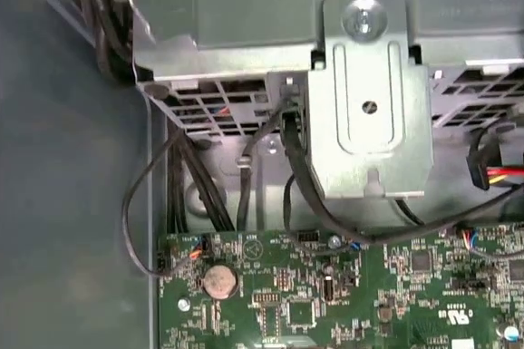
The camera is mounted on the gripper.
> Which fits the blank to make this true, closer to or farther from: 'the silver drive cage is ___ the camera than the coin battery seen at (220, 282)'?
closer to
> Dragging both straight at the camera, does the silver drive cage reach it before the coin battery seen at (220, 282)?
yes
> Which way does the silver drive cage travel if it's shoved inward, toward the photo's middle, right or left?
left
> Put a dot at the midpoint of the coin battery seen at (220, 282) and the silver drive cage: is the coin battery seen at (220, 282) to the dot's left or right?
left
